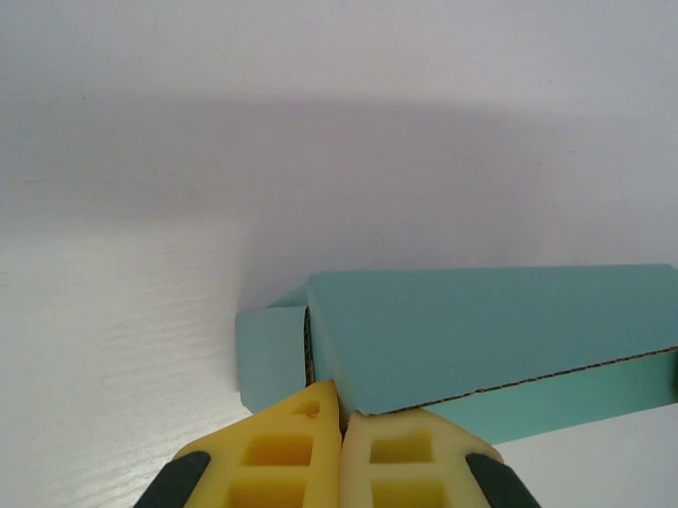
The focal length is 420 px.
How much more distant than point (292, 415) is point (349, 25), in centimeters? Leave out the unit. Answer: 12.9
Now find how far the box at (477, 328) is from point (567, 133). Answer in centimeters. Leave out the unit. Answer: 22.2
What's nearer the camera in this picture, point (531, 203) or the box at (477, 328)? Answer: box at (477, 328)
which one closer to camera, point (103, 288) or point (567, 133)? Answer: point (103, 288)
Give the 3D distance separating point (103, 288) and point (292, 415). Answer in centimeters. Leave out the unit. Answer: 12.9
How far into the scene is point (279, 214), counting from the camera, in centimeters? Leave out the unit. Answer: 19.6
Point (279, 214) is how far from point (118, 103), in centimeters? Leave out the unit. Answer: 8.1
what is distance between point (531, 203) and point (349, 25)
Answer in centimeters. Leave out the unit. Answer: 15.0
